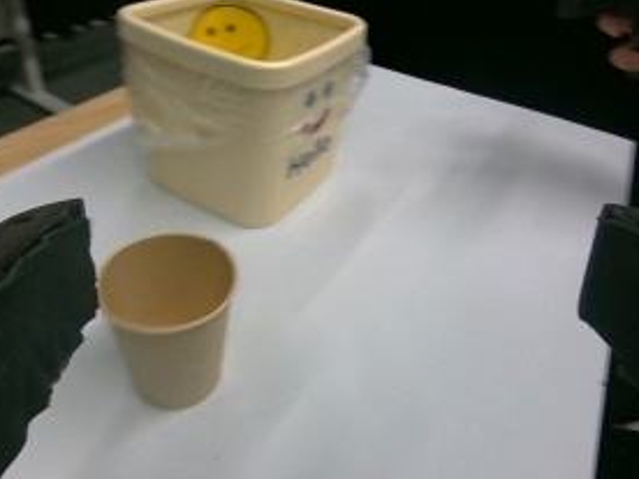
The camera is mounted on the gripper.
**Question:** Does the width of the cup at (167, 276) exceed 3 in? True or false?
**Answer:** false

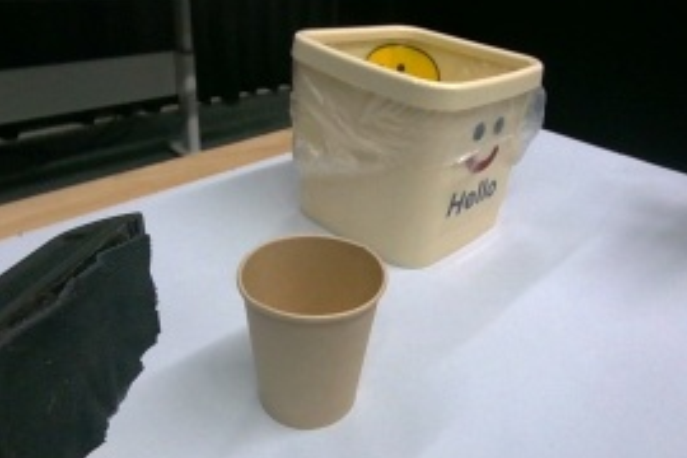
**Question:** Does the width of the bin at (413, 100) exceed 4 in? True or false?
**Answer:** true

